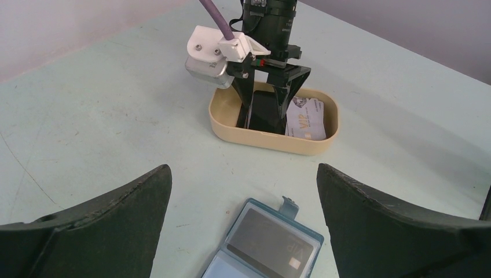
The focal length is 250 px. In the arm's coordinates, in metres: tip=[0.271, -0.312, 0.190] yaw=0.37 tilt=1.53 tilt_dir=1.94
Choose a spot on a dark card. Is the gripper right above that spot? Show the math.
Dark card: at (264, 244)
Where the gripper would land: (240, 245)
Error right in the picture: about 0.028 m
Error up in the picture: about 0.000 m
Picture right, in the arm's axes = (cos(yaw), sin(yaw)) = (cos(0.37), sin(0.37)) = (0.932, 0.362)
Picture up, in the arm's axes = (-sin(yaw), cos(yaw)) = (-0.362, 0.932)
Move = error right * picture right + error up * picture up = 0.028 * (0.932, 0.362) + 0.000 * (-0.362, 0.932) = (0.026, 0.010) m
Goal = tip + move = (0.271, -0.312) + (0.026, 0.010) = (0.297, -0.302) m
Length of the move = sqrt(0.026^2 + 0.010^2) = 0.028 m
Lined up (within 0.02 m)? 0.028 >= 0.02, so no
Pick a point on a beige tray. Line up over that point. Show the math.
Beige tray: at (226, 103)
Where the gripper would land: (240, 245)
Error right in the picture: about -0.027 m
Error up in the picture: about 0.224 m
Picture right, in the arm's axes = (cos(yaw), sin(yaw)) = (cos(0.37), sin(0.37)) = (0.932, 0.362)
Picture up, in the arm's axes = (-sin(yaw), cos(yaw)) = (-0.362, 0.932)
Move = error right * picture right + error up * picture up = -0.027 * (0.932, 0.362) + 0.224 * (-0.362, 0.932) = (-0.106, 0.199) m
Goal = tip + move = (0.271, -0.312) + (-0.106, 0.199) = (0.165, -0.113) m
Length of the move = sqrt((-0.106)^2 + 0.199^2) = 0.225 m
Lined up already (within 0.02 m)? 0.225 >= 0.02, so no
